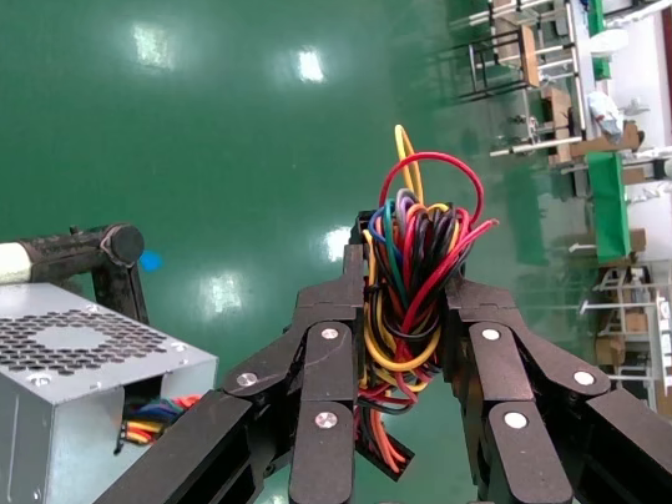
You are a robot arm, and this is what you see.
Of the spot at pixel x=493, y=0 and the spot at pixel x=227, y=319, the camera is closer to the spot at pixel x=227, y=319.
The distance from the camera to the spot at pixel x=25, y=63 is 1.25 meters.
The spot at pixel x=561, y=156 has a depth from the camera of 4.24 meters.
From the viewpoint of this photo, the spot at pixel x=551, y=34 is 3.52 meters away.
